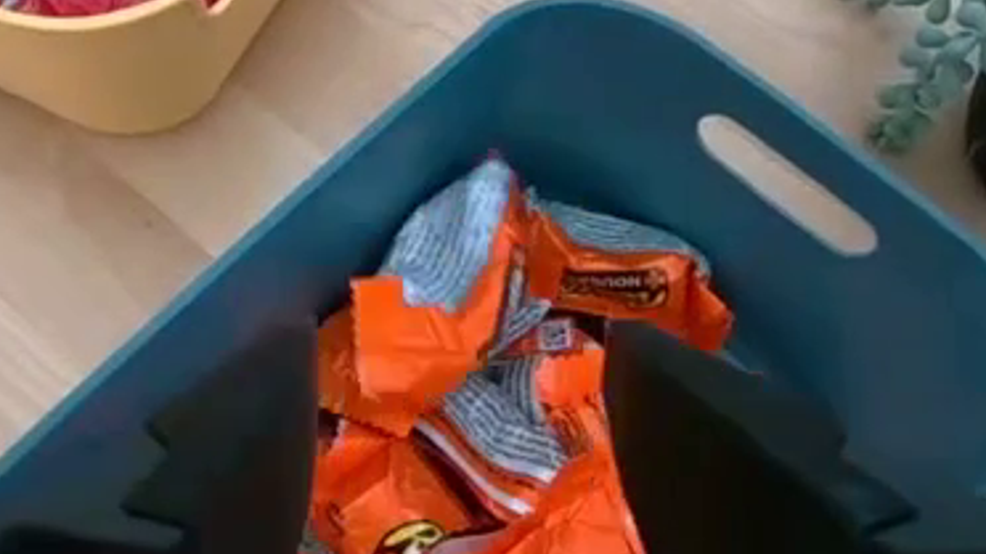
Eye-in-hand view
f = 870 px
the dark blue bin at (902, 332) fingertip range:
5.4 inches
